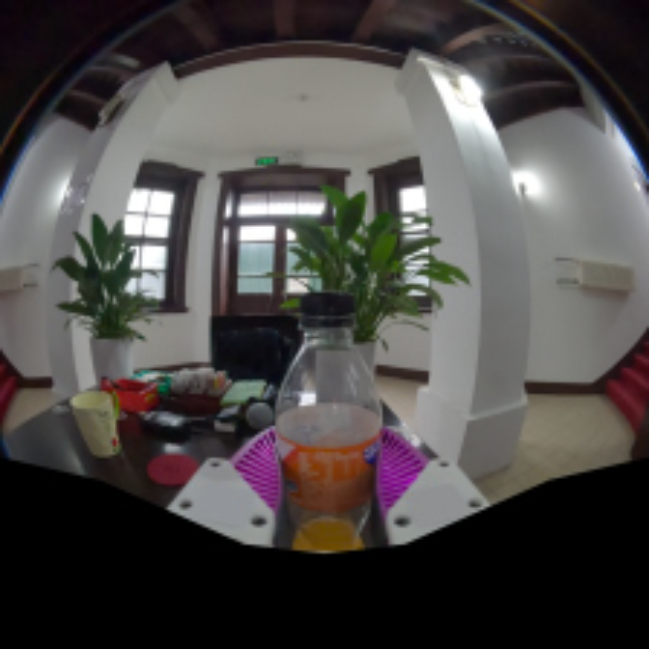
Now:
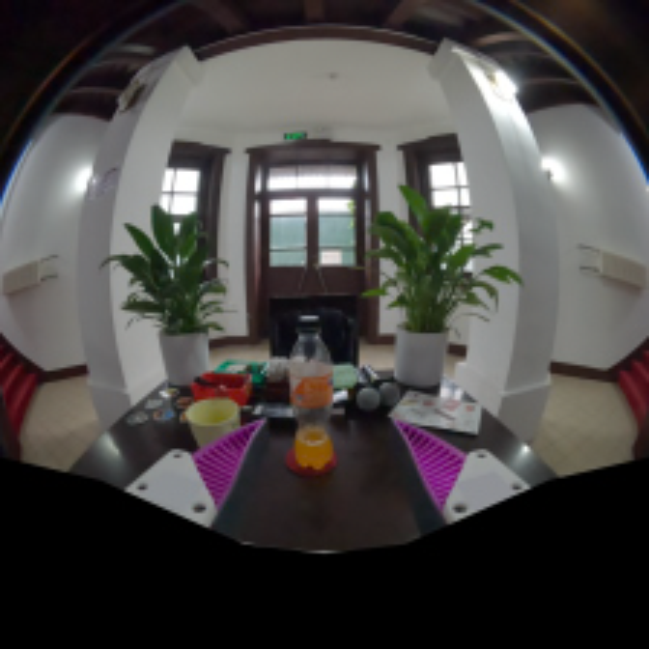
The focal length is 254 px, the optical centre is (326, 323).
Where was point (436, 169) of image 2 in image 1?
[406, 193]
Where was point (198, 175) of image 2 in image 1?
[172, 198]
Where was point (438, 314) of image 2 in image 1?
[366, 324]
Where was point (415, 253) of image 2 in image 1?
[335, 256]
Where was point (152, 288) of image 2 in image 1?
[82, 291]
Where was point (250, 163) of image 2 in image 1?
[222, 188]
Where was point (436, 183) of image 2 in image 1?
[405, 208]
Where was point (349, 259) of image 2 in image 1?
[315, 287]
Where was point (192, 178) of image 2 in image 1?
[167, 200]
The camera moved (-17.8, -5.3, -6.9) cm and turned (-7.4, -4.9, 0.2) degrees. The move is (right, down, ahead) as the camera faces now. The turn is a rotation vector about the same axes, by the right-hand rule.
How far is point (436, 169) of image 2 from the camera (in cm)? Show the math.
Match in image 1: (406, 193)
Lens distortion: too large to triangulate
Estimated depth ≈ 295.0 cm
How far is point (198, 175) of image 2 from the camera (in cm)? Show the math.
Match in image 1: (172, 198)
Lens distortion: too large to triangulate
Estimated depth ≈ 296.4 cm
